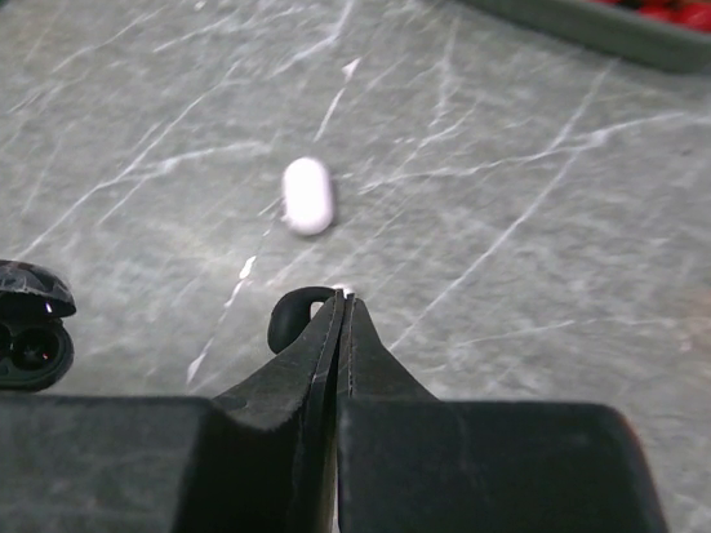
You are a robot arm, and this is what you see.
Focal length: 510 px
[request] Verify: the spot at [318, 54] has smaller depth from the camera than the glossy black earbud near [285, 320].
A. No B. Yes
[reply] A
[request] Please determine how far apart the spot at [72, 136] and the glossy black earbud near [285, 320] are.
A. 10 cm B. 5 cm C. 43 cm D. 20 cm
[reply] C
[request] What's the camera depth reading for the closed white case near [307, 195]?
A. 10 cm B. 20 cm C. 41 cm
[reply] C
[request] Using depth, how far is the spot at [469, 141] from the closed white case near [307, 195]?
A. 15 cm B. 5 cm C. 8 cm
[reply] A
